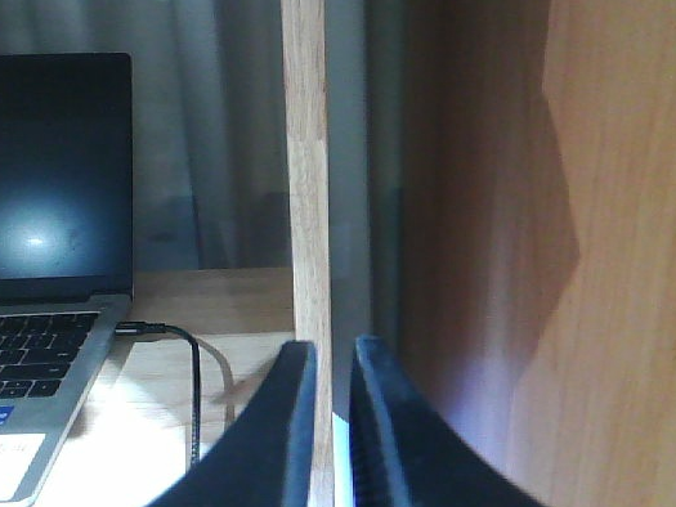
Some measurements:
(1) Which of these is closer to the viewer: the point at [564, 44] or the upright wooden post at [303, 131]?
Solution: The upright wooden post at [303, 131], it seems.
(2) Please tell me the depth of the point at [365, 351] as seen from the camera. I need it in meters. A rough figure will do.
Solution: Approximately 0.12 meters.
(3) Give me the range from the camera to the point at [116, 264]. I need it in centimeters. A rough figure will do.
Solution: It's roughly 54 centimeters from the lens.
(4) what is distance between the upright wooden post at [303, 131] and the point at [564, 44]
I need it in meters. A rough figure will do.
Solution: It comes to 0.19 meters.
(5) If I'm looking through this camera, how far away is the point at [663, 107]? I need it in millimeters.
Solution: That's 280 millimeters.
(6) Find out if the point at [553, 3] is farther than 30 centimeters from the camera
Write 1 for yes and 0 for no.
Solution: 1
